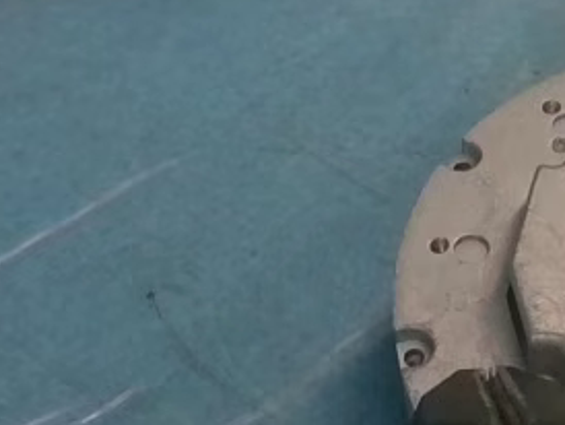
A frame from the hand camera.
Input: which of pixel (363, 9) and pixel (452, 388) does the camera see from farther away
Output: Pixel (363, 9).
Input: which of pixel (493, 62) and pixel (5, 324) does the camera see from farther away
Output: Pixel (493, 62).
Input: which of pixel (359, 351) and pixel (287, 139) does the camera see from farther away
Output: Pixel (287, 139).
Input: Find the distance between pixel (273, 230) and the camera. Give it in centimeters.
Output: Around 16.2 centimetres.
Input: dist pixel (493, 62) to pixel (359, 351) in centimeters?
Output: Around 9.8 centimetres.
